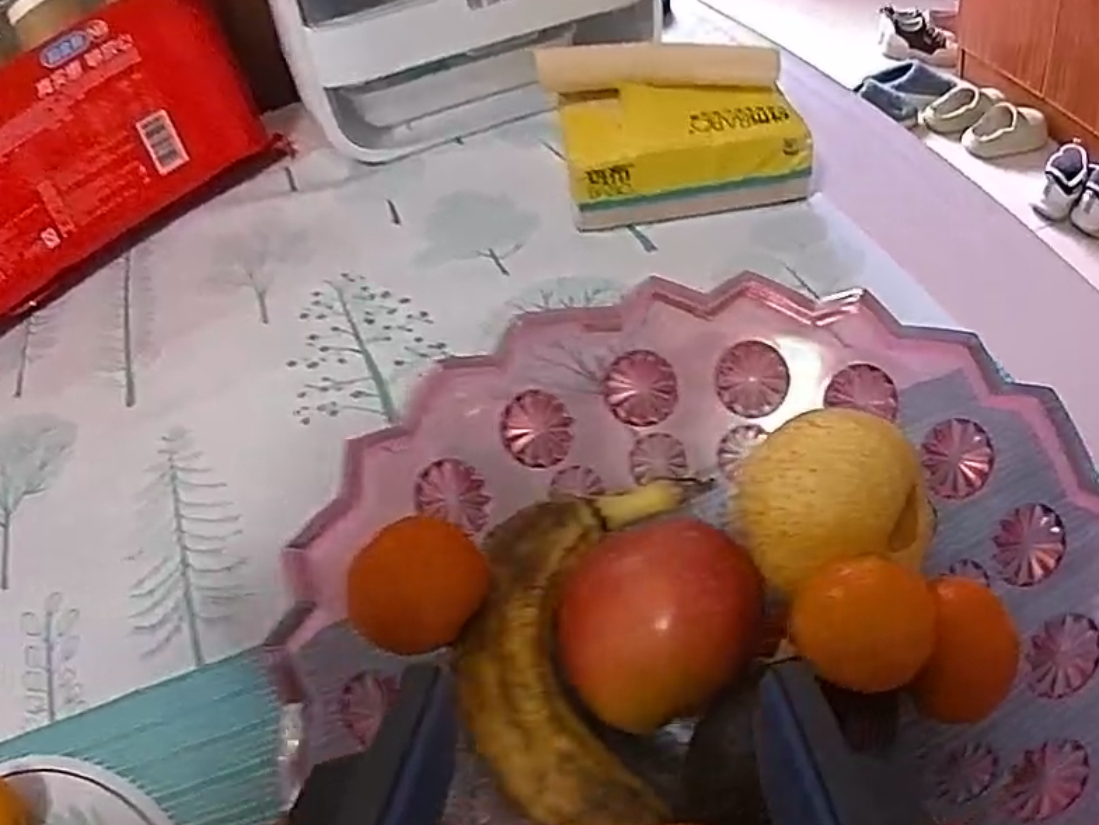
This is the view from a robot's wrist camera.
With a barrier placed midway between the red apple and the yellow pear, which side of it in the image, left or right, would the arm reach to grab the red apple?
Left
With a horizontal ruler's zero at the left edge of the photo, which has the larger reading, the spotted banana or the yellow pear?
The yellow pear
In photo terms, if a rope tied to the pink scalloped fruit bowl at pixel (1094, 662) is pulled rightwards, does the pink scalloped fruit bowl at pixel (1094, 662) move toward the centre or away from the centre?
Away from the centre
